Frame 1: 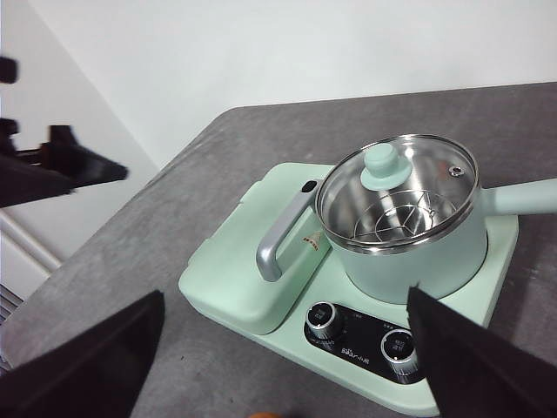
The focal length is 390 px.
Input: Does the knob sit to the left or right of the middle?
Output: Right
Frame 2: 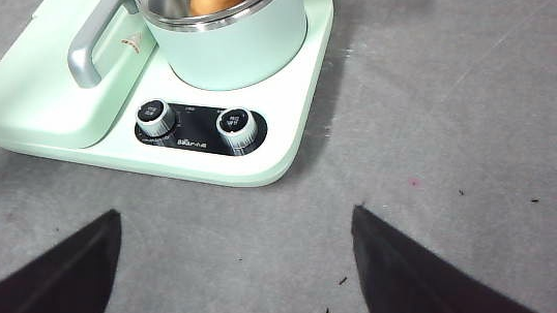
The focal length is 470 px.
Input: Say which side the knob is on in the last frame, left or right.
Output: Left
